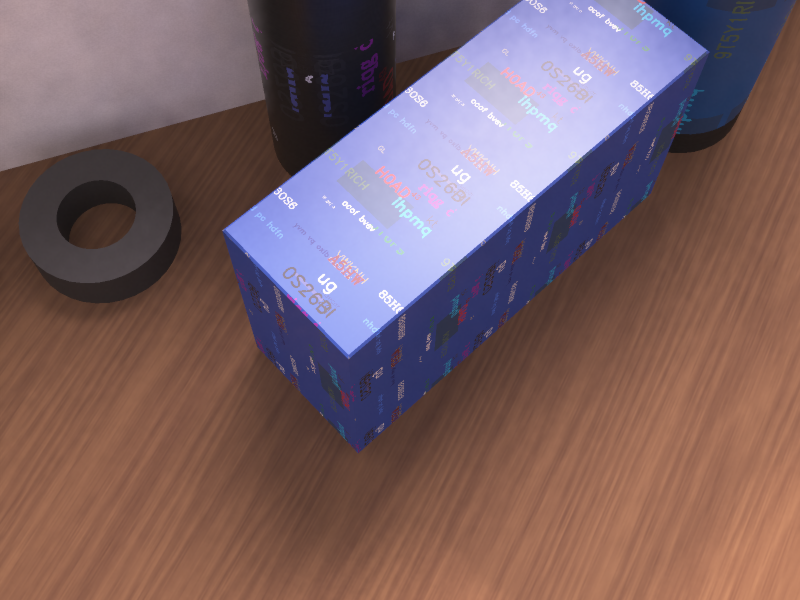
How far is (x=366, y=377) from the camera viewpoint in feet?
1.173

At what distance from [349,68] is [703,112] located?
15.5 cm

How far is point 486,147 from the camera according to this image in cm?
36.2

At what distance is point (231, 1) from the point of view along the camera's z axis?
42.7 cm

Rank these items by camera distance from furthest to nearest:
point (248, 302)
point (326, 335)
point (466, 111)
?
point (248, 302) > point (466, 111) > point (326, 335)

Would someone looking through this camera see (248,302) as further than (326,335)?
Yes

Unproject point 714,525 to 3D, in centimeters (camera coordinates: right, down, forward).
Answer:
(11.8, 8.4, 40.9)

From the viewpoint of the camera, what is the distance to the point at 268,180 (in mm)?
471

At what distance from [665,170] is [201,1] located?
20.7 centimetres

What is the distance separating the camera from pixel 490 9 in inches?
19.09

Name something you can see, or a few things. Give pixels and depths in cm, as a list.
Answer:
- box (460, 202): 35.3 cm

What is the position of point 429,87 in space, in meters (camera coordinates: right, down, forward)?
(0.010, -0.072, 0.372)

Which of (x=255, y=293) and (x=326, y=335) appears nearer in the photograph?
(x=326, y=335)

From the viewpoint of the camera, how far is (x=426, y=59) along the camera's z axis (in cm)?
49.8

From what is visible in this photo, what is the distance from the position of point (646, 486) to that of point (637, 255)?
0.324 ft

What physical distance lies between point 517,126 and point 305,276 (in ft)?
0.291

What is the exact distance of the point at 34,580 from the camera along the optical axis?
1.311 ft

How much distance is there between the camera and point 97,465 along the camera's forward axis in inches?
16.45
